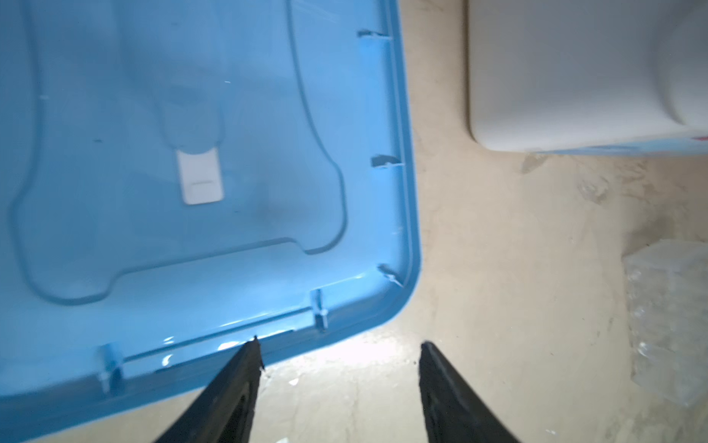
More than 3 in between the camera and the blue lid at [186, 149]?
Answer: yes
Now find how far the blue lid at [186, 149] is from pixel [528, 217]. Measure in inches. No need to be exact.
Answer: 10 in
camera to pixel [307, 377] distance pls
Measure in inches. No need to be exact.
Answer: 7 in
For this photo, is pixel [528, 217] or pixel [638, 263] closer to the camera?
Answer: pixel [528, 217]
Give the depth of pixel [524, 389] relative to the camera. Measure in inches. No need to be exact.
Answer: 9 in
